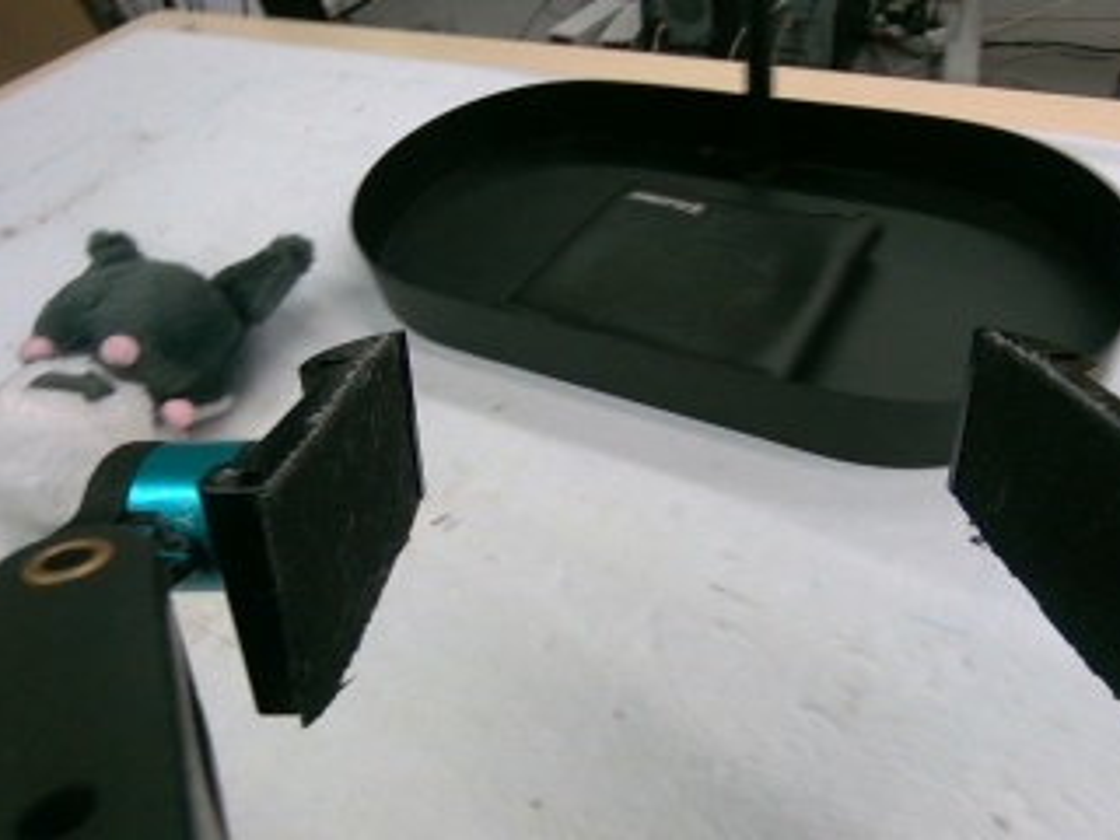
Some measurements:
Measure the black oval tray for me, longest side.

The actual length of the black oval tray is close to 290 mm.

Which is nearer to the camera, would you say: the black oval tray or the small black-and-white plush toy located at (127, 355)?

Between the black oval tray and the small black-and-white plush toy located at (127, 355), the one more in the foreground is the small black-and-white plush toy.

